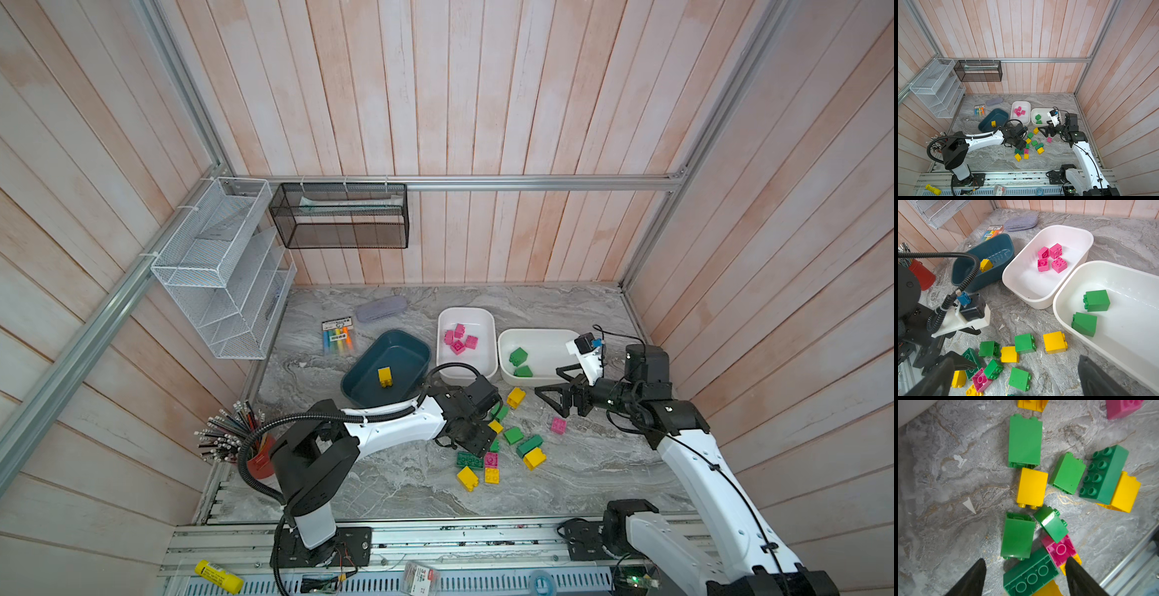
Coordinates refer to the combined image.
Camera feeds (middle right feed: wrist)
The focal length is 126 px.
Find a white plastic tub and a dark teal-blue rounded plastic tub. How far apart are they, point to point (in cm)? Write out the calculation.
White plastic tub: at (1116, 269), depth ≈ 25.9 cm
Dark teal-blue rounded plastic tub: at (998, 245), depth ≈ 51.0 cm
Offset in the image plane ≈ 30.4 cm
Depth offset = 51.0 − 25.9 = 25.1 cm
Straight-line distance = √(offset in the image plane² + depth offset²) = √(30.4² + 25.1²) = 39.4 cm
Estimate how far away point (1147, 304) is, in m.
0.255
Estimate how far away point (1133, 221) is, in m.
0.377
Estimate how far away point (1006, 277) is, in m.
0.365
